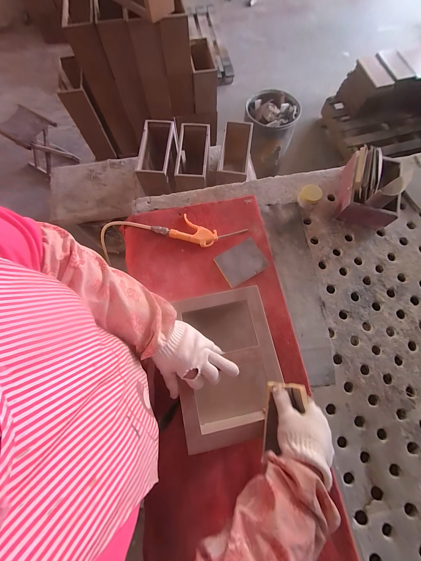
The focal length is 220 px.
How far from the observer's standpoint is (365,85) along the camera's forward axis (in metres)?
1.386

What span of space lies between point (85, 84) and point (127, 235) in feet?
3.460

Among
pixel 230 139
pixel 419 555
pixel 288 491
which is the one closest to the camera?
pixel 288 491

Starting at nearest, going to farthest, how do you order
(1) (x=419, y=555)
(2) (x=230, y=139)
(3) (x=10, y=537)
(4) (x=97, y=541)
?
(3) (x=10, y=537), (4) (x=97, y=541), (1) (x=419, y=555), (2) (x=230, y=139)

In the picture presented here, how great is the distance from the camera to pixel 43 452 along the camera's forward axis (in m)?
0.153

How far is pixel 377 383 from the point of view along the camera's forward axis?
1.721 ft

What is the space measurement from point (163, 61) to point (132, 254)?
103.3 centimetres

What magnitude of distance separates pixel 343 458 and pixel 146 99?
1.681 metres

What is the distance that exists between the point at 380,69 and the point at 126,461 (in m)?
2.258

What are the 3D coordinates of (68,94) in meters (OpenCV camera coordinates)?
(-0.693, -0.909, 1.067)

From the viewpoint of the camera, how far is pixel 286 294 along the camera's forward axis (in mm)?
591

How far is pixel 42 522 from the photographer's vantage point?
13.9 cm

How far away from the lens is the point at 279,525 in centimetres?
25.2

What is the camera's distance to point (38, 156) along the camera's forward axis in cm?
154.7

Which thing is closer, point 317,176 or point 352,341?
point 352,341

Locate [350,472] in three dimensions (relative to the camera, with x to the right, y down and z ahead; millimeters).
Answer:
(312, 427, 487)

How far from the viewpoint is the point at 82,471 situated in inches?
6.73

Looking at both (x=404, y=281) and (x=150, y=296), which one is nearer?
(x=150, y=296)

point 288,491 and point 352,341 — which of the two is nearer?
point 288,491

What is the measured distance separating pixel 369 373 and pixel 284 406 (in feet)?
0.997

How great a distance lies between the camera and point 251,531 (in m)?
0.255

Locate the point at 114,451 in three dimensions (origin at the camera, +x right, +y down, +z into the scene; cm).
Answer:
(-8.7, 15.5, 19.8)

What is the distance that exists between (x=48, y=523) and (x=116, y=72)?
5.030ft
